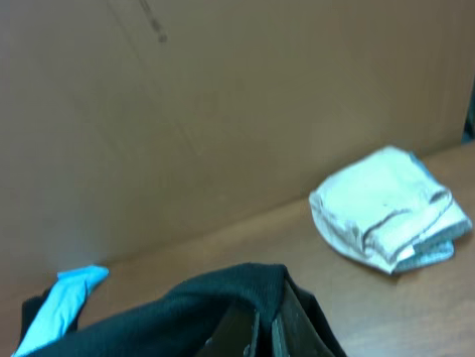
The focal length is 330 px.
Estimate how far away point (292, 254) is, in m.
0.77
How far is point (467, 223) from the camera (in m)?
0.62
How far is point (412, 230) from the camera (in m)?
0.62
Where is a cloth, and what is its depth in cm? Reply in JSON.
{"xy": [389, 217], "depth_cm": 65.2}
